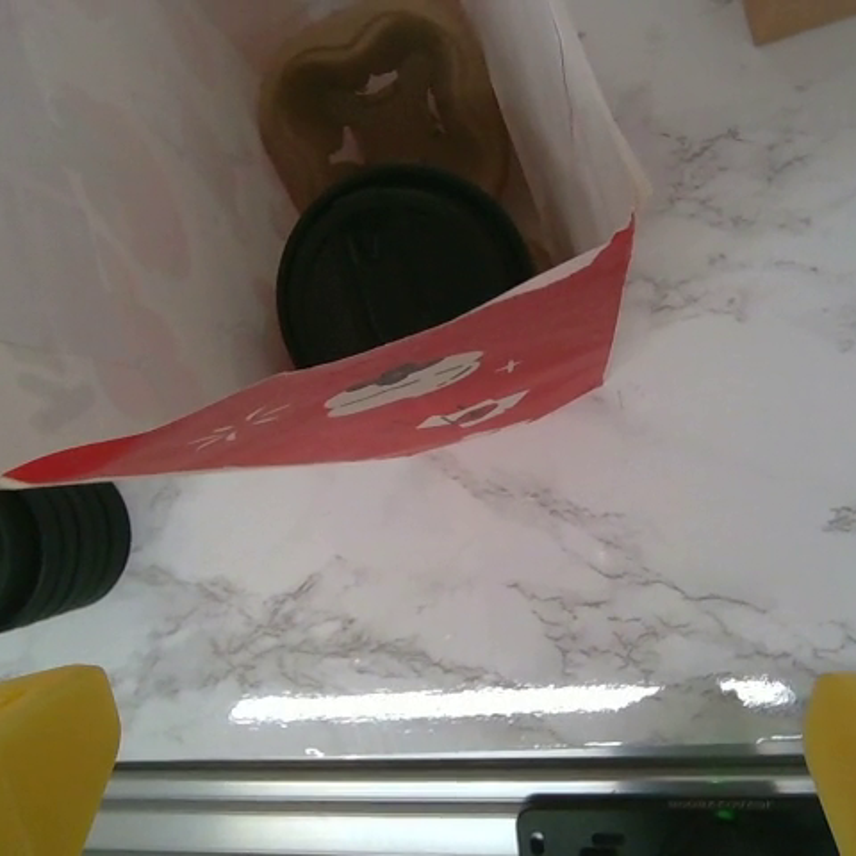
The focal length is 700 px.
If the image is revealed gradually from the bottom up, which of the takeout coffee or the brown cardboard carrier appears last? Answer: The brown cardboard carrier.
If this were one lens of a stereo pair, which would show the smaller disparity between left and right images: the brown cardboard carrier or the takeout coffee? Answer: The brown cardboard carrier.
From the camera's view, which way should the gripper move to reach the brown cardboard carrier: right or left? Answer: Left.
